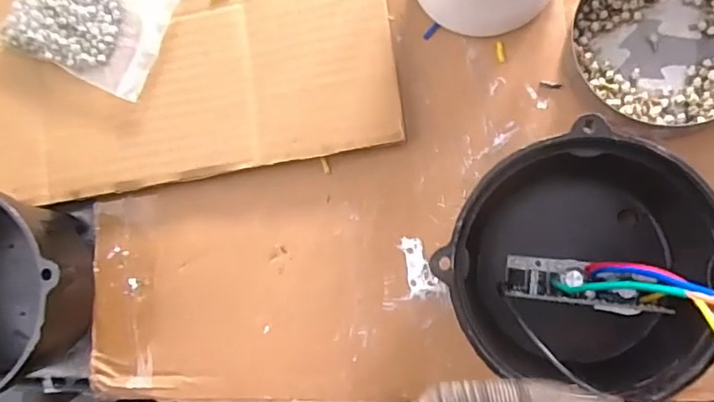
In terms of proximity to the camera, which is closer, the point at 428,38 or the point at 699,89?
the point at 699,89

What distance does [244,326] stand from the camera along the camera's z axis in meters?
0.36

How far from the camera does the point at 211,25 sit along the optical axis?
1.254 feet

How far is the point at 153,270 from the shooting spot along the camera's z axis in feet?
1.26

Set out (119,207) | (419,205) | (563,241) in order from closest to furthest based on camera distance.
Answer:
(563,241) → (419,205) → (119,207)

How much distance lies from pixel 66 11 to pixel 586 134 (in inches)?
13.60

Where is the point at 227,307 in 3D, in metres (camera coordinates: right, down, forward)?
(-0.083, 0.069, 0.368)

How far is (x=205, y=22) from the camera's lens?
0.38m

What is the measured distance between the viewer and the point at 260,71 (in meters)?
0.38

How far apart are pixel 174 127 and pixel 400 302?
189 millimetres

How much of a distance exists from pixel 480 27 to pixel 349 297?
18.5 cm

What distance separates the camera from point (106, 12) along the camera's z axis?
39.7 centimetres

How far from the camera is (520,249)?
32.9 cm

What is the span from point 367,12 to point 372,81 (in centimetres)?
4.8

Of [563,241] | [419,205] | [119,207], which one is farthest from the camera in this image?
[119,207]

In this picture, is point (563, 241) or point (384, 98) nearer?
point (563, 241)

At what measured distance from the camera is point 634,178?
31.3 cm

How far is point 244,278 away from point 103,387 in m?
0.12

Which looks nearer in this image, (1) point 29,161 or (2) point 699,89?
(2) point 699,89

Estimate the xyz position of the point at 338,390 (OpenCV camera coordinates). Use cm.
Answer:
(-1.1, 11.6, 34.5)

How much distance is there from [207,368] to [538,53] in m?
0.29

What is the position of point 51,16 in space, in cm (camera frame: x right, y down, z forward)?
(-20.7, -12.5, 39.6)

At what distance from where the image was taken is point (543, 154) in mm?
273
